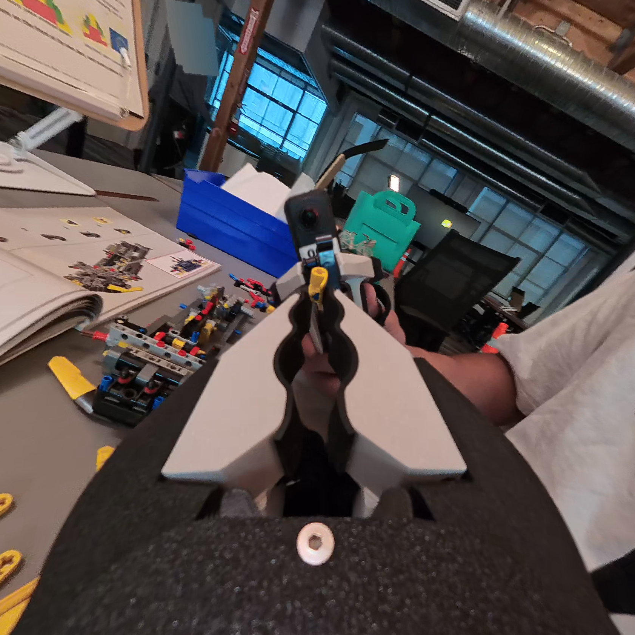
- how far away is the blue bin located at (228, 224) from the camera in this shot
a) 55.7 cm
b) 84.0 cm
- a)
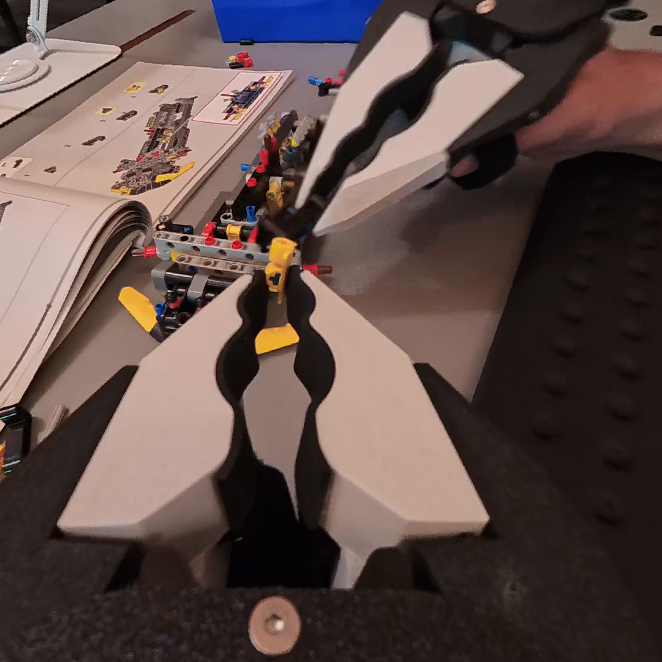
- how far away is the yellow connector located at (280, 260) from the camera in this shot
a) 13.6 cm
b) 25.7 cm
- a)
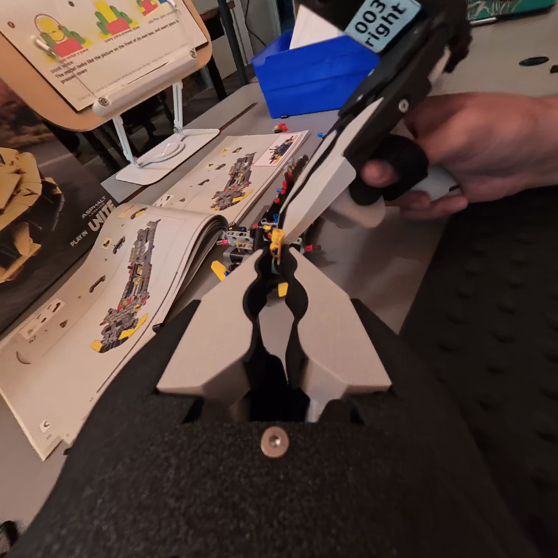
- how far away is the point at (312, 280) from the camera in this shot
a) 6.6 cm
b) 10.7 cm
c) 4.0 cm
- b)
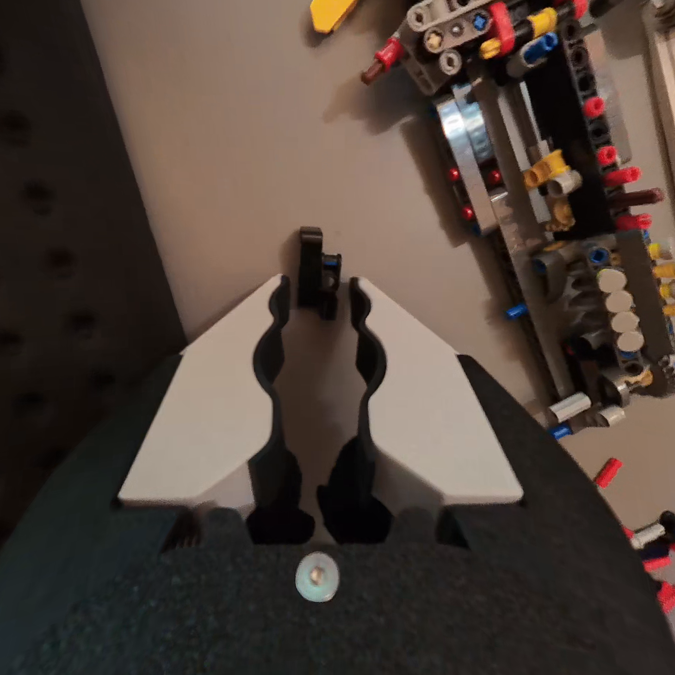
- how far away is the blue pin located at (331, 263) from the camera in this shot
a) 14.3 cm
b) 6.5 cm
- a)
